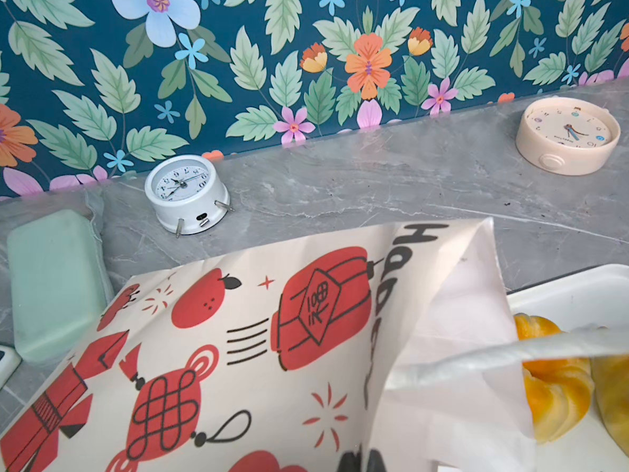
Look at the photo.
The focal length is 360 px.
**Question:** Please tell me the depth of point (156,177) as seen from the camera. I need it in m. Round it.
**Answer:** Approximately 0.46 m

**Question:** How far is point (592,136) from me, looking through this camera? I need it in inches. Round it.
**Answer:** Approximately 17 in

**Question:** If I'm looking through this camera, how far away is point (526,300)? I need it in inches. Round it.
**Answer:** Approximately 13 in

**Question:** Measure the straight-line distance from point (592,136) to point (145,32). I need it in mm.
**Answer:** Approximately 579 mm

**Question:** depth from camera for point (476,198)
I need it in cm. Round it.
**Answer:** Approximately 44 cm

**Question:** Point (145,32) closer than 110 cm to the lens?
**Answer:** Yep

